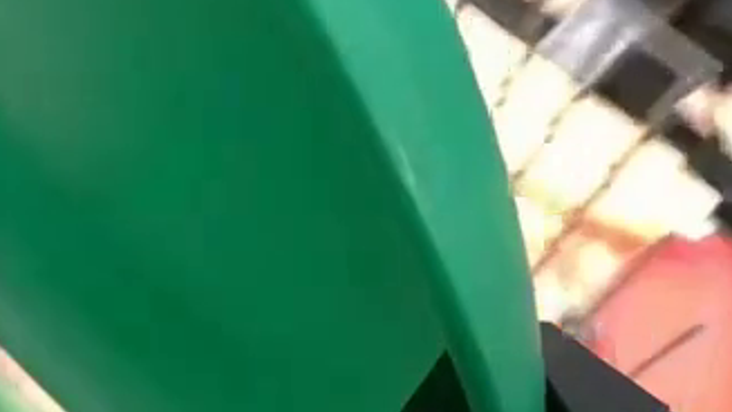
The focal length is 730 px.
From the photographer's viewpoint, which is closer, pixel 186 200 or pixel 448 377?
pixel 448 377

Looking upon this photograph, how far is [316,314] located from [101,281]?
0.167 feet

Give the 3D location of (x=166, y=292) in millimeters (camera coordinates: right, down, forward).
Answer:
(-42, 18, 158)

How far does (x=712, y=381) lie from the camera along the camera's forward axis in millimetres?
440

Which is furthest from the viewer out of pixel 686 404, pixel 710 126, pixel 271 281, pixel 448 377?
pixel 710 126

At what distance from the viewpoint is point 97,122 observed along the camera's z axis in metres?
0.145

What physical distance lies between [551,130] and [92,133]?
0.397m

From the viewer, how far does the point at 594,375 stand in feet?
0.266

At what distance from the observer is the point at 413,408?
0.074 meters

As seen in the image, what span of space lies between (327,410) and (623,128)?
0.442 m

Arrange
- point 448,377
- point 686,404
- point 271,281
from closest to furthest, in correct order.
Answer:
1. point 448,377
2. point 271,281
3. point 686,404

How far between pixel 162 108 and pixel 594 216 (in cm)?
39.9

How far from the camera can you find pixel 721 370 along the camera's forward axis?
448 mm

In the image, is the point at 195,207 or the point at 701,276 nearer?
the point at 195,207

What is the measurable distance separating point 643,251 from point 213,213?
409 millimetres

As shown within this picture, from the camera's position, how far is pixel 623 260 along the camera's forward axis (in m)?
0.485

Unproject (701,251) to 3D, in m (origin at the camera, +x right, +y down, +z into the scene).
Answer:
(0.239, 0.032, 0.492)

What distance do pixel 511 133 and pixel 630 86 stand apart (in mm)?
116

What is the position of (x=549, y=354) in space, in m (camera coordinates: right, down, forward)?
(0.023, 0.019, 0.088)

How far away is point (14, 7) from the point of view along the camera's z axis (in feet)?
0.452

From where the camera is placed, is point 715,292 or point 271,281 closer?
point 271,281

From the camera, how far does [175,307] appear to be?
0.519 feet

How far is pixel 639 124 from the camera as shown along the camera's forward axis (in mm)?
534
